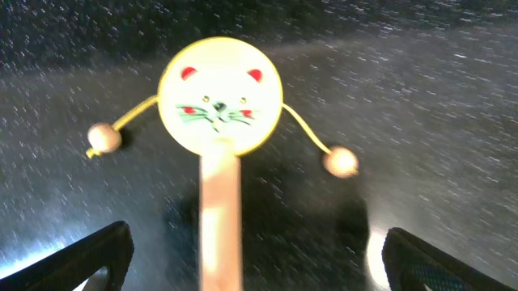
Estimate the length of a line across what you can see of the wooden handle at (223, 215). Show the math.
Real size ≈ 1.6 cm
Endpoints: (201, 215), (241, 215)
Size in the image = 241 - 201 = 40 px
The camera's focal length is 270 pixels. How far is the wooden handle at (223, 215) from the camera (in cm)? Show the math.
Distance = focal length · real size / size in the image = 270 · 1.6 / 40 = 10.8 cm
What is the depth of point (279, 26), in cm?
12.0
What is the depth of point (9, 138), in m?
0.126
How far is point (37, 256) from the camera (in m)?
0.122
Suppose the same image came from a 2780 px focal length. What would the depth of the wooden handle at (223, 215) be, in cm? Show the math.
Distance = focal length · real size / size in the image = 2780 · 1.6 / 40 = 111.2 cm
